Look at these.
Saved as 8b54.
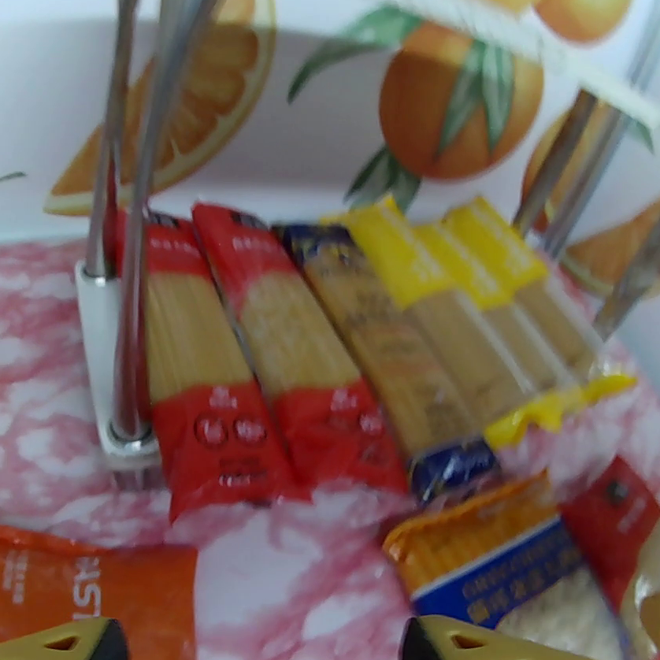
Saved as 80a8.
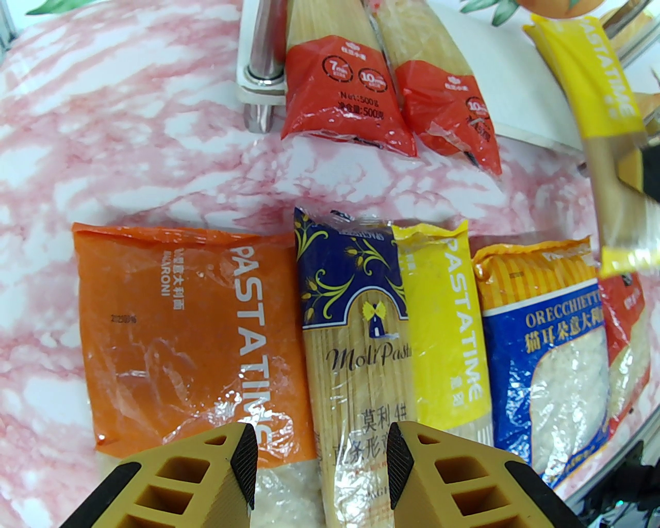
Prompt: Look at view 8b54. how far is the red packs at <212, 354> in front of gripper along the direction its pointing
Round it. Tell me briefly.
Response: 25 centimetres from the fingertips.

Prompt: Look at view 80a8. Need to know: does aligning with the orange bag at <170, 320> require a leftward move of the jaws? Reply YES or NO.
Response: YES.

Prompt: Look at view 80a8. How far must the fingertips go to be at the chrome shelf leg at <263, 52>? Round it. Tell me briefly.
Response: Around 20 centimetres, I'd say.

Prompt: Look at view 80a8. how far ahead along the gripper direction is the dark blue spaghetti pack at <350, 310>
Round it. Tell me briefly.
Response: Looks like 10 centimetres.

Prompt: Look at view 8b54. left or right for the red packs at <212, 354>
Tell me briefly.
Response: My answer: left.

